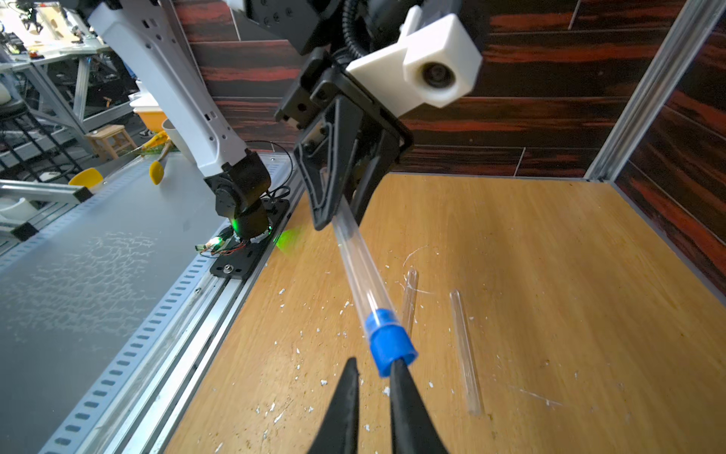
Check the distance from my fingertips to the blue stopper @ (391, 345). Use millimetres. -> Something like 12 mm.
